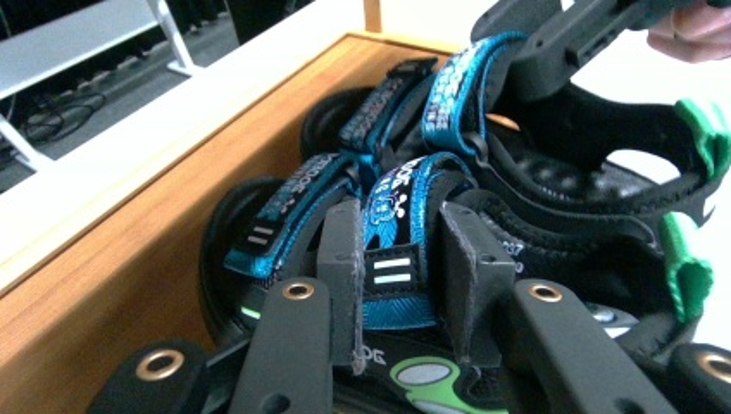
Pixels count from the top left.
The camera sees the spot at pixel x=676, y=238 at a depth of 0.089 meters.
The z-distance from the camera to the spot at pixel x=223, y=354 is 0.061 meters.
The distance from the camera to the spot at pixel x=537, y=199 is 0.121 meters.
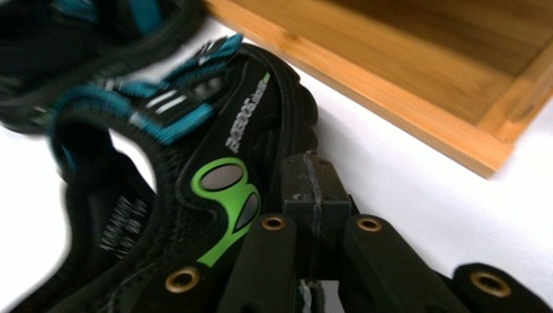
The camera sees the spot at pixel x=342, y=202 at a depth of 0.075 meters.
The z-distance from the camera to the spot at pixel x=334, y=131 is 0.181 meters.
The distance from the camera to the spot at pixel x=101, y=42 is 0.222 meters.
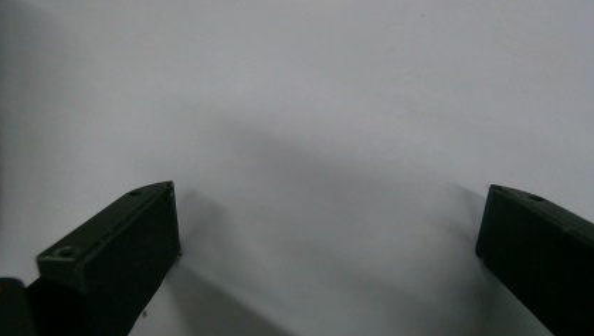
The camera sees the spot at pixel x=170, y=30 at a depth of 0.142 meters.
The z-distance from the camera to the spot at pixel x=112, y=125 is 0.120 meters.
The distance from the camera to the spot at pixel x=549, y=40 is 0.141 meters.
